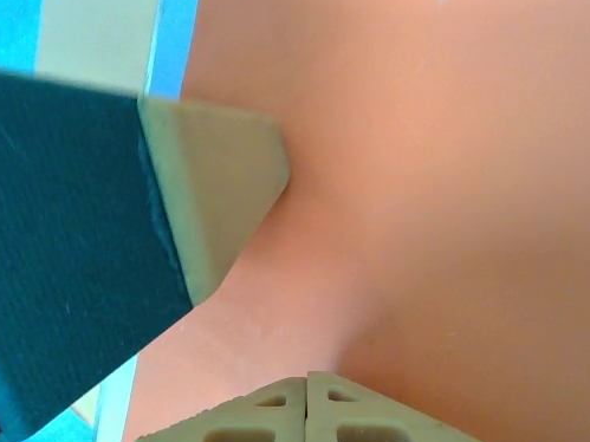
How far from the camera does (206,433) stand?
0.070m

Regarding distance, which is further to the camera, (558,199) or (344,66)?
(344,66)

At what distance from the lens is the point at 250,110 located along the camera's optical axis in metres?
0.113

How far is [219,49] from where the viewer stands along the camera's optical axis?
11.8 cm

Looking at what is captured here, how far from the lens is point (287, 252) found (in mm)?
109

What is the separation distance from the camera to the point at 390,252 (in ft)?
0.306

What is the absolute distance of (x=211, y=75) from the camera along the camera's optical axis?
12.0cm

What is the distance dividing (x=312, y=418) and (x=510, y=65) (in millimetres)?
67

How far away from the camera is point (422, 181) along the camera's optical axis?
0.088m

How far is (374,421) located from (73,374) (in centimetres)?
4.7

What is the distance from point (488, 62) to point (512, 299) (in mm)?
42

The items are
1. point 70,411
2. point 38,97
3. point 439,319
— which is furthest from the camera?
point 70,411

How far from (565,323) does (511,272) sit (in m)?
0.012

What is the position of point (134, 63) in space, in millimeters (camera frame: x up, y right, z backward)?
(81, -83, -243)

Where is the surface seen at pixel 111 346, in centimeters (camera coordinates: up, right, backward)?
(-2.0, -2.9, -7.3)

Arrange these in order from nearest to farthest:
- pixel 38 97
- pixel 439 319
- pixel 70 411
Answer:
pixel 38 97 < pixel 439 319 < pixel 70 411

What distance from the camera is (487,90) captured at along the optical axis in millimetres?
80

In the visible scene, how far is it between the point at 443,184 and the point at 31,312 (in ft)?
0.232

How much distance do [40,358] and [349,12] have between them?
84 millimetres

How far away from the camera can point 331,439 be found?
67mm

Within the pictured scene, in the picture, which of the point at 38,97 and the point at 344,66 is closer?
the point at 38,97

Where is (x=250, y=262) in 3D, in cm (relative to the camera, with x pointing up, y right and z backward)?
(-1.0, -1.1, -11.6)
